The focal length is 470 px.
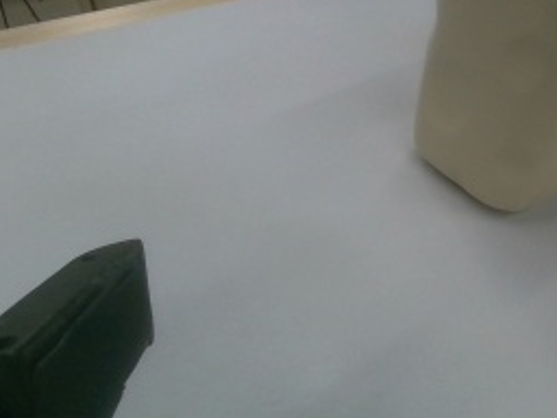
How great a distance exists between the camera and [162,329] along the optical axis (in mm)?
192

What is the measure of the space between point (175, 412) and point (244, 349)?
3.4cm

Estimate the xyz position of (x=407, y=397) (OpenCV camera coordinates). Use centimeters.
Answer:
(4.7, 6.9, 16.6)

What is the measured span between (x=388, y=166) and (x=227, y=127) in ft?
0.334

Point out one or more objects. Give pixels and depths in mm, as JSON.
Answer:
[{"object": "cup", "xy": [551, 75], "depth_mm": 172}]

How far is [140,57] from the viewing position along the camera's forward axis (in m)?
0.367

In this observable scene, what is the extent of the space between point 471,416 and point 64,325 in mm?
147

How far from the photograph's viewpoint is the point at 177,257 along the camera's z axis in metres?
0.219

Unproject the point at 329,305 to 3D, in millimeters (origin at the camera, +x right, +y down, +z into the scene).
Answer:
(22, 41, 196)

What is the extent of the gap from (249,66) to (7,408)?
0.321 m

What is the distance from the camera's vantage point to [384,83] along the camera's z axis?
0.329 metres

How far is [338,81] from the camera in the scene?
1.096 feet

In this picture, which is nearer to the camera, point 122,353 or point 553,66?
point 122,353

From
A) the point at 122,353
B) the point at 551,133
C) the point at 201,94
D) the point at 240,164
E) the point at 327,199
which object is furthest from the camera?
the point at 201,94

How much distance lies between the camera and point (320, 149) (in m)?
0.276

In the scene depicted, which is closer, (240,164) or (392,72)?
(240,164)

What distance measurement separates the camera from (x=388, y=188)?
24.8 cm

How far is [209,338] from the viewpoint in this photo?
7.39 inches
